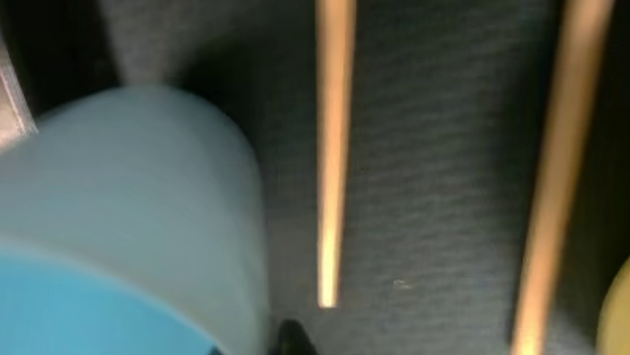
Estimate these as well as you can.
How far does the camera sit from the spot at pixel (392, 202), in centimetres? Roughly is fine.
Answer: Roughly 15 cm.
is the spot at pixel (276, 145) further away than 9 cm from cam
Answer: Yep.
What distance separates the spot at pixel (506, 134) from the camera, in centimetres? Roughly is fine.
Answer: Roughly 13 cm.
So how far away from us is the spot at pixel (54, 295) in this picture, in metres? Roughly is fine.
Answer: Roughly 0.12 m.
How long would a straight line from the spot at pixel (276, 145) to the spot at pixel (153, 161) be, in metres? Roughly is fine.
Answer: Roughly 0.05 m.
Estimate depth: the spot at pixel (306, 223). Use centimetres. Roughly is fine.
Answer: Roughly 16 cm.
